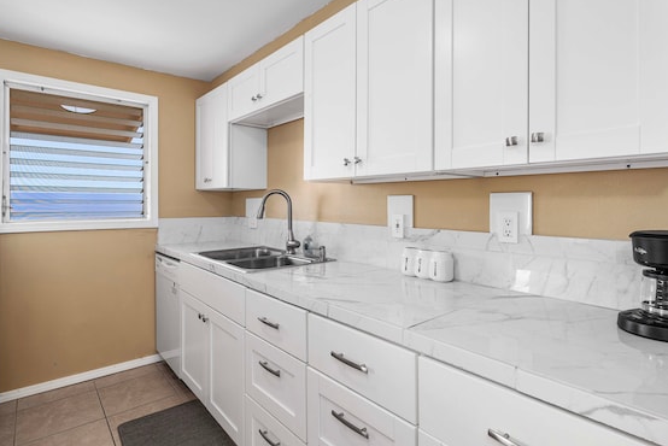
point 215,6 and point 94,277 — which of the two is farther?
point 94,277

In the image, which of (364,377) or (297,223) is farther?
(297,223)

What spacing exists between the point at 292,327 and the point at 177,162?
226cm

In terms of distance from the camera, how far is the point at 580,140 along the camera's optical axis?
1036 millimetres

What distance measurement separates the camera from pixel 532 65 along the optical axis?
1.12m

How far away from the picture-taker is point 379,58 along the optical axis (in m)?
1.56

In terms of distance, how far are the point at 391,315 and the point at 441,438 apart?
0.33 m

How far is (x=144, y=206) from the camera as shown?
3025mm

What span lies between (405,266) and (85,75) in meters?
2.66

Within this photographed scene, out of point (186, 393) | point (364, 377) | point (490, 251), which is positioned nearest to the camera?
point (364, 377)

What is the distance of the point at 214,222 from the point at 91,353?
134 cm

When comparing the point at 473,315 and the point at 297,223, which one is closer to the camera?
the point at 473,315

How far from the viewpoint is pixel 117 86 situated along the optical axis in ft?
9.28

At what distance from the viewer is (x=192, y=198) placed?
3.22 m

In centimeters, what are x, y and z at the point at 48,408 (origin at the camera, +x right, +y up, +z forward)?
(-180, -116, 233)

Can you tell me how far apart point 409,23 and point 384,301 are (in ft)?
3.39

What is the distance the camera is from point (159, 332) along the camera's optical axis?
2908 mm

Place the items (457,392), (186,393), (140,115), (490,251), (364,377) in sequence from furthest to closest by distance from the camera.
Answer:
1. (140,115)
2. (186,393)
3. (490,251)
4. (364,377)
5. (457,392)

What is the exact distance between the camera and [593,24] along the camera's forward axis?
101 cm

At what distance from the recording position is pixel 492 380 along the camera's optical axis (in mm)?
828

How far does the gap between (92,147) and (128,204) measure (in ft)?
1.59

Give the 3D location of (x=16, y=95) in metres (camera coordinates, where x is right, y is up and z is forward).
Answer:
(-2.15, 0.86, 2.48)

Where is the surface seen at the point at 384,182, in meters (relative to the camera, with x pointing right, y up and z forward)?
(0.26, 0.21, 1.98)
